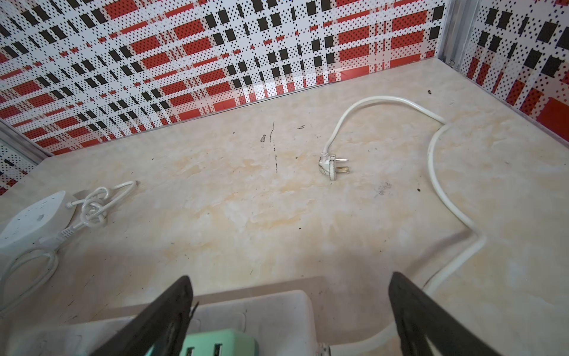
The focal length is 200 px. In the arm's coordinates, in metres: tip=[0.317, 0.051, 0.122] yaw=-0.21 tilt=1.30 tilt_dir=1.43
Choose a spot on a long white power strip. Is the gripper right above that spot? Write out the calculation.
Long white power strip: pixel (376, 340)
Where the gripper would land: (319, 341)
Offset right in the picture: about 0.046 m
Offset up in the picture: about -0.001 m
Picture right, in the arm's axes = (cos(yaw), sin(yaw)) = (cos(-0.21), sin(-0.21)) = (0.978, -0.208)
Picture up, in the arm's axes = (-sin(yaw), cos(yaw)) = (0.208, 0.978)
Move = offset right * picture right + offset up * picture up = 0.046 * (0.978, -0.208) + (-0.001) * (0.208, 0.978) = (0.045, -0.011) m
New position = tip + move = (0.317, 0.051) + (0.045, -0.011) = (0.362, 0.040) m
Distance to move = sqrt(0.045^2 + (-0.011)^2) = 0.046 m
Lined up (within 0.02 m)? 0.046 >= 0.02, so no
